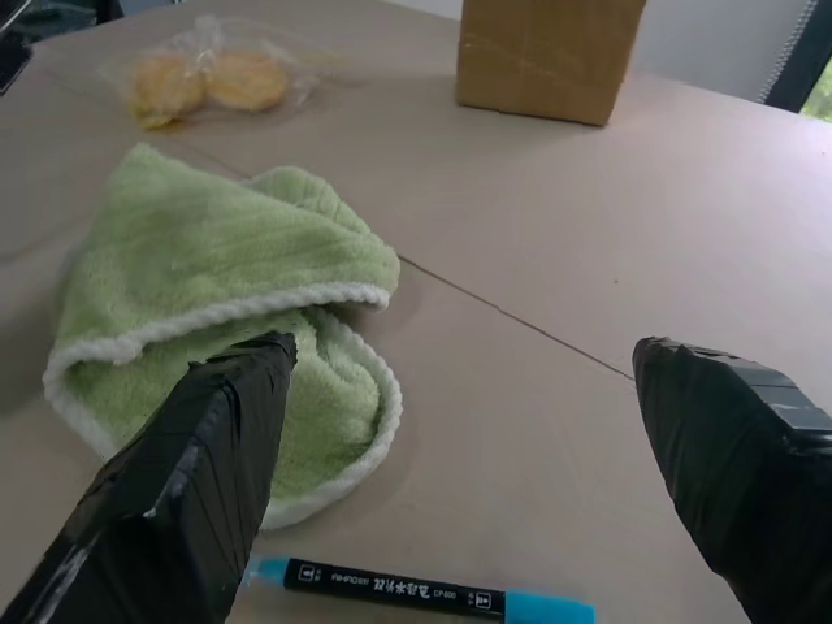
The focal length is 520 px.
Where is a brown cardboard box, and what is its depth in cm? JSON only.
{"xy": [536, 57], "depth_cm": 40.4}
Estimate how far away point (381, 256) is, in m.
0.25
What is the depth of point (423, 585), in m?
0.18
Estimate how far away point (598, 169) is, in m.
0.39
